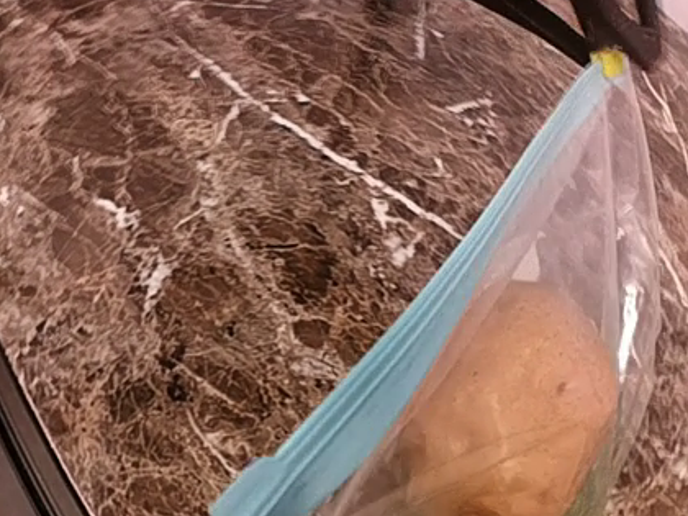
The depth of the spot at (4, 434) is 206 millimeters.
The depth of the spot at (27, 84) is 317 millimeters.
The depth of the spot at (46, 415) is 214 millimeters.
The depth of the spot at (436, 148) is 338 millimeters.
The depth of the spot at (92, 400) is 222 millimeters.
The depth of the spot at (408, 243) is 296 millimeters.
